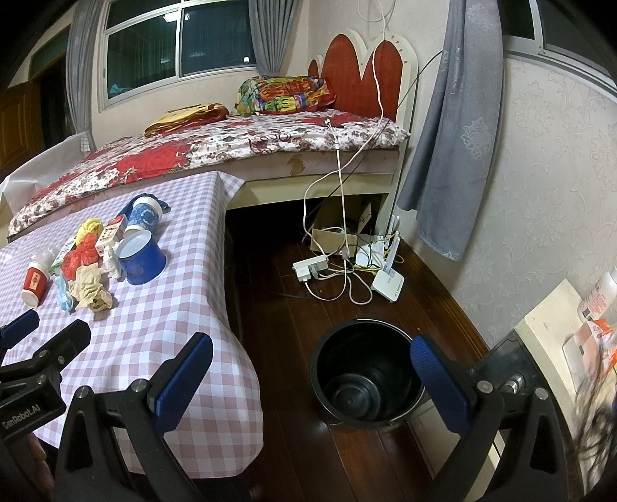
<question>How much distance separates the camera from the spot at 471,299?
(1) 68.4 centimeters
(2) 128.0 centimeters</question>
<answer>1</answer>
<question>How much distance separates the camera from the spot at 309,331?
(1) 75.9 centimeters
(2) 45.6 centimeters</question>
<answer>1</answer>
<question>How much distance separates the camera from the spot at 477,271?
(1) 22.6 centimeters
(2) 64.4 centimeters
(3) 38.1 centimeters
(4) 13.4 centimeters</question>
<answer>2</answer>
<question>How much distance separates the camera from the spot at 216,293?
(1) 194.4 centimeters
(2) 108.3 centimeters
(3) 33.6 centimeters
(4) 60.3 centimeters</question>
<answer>3</answer>
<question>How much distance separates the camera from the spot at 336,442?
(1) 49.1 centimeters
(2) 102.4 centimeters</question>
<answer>1</answer>
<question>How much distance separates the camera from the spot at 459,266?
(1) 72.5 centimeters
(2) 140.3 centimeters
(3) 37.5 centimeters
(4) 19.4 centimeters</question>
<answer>1</answer>
